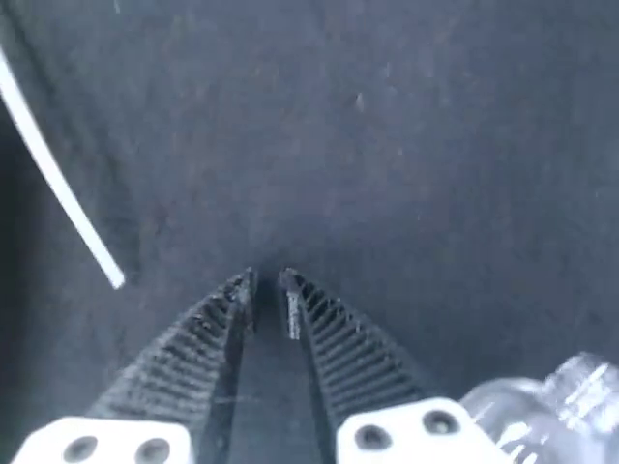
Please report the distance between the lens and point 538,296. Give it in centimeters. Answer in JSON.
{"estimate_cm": 14.7}

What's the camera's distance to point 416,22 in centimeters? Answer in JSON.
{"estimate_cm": 13.5}

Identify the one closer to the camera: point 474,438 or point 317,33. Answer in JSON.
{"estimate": "point 474,438"}

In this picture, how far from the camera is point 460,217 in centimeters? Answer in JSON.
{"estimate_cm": 14.2}

